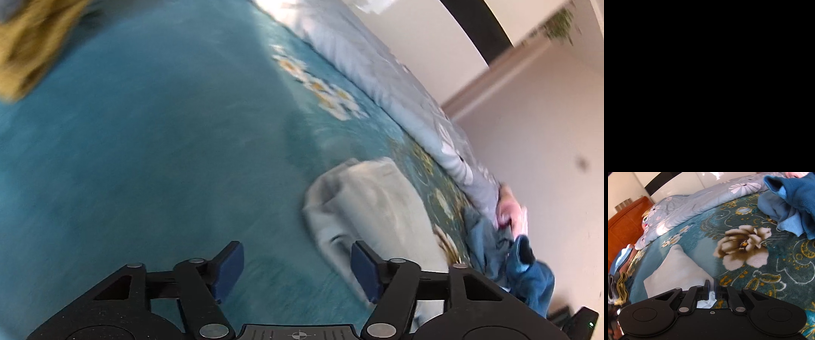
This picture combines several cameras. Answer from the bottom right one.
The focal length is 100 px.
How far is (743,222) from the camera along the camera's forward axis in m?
0.296

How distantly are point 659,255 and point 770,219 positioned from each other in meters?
0.520

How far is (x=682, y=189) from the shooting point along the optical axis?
1.438 metres

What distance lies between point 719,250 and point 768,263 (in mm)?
133

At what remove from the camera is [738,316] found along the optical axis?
0.163 ft

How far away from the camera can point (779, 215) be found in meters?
0.183

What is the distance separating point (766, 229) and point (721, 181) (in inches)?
67.91

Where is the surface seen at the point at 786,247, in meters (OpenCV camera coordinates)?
(0.162, -0.024, 0.166)

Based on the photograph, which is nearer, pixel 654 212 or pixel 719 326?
pixel 719 326

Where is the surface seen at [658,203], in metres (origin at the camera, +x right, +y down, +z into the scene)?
(-0.814, -0.821, 1.086)

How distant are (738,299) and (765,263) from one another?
0.136 meters

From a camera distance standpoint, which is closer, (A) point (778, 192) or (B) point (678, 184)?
(A) point (778, 192)

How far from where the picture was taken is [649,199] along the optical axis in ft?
4.229

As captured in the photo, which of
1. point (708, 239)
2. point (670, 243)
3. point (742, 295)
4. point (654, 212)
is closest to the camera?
point (742, 295)

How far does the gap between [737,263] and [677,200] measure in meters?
1.500

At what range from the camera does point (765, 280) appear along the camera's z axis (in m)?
0.154

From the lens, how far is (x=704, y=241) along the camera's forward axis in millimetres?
320

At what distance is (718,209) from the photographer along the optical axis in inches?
18.72

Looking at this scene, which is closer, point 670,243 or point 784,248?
point 784,248

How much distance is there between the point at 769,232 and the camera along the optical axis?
0.217 m

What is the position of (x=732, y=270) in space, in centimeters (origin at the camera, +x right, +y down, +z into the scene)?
(4.1, 2.5, 20.2)

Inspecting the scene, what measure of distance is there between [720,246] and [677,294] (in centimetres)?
21.0

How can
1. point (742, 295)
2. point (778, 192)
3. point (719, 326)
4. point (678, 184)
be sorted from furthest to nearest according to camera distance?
point (678, 184) > point (778, 192) > point (742, 295) > point (719, 326)
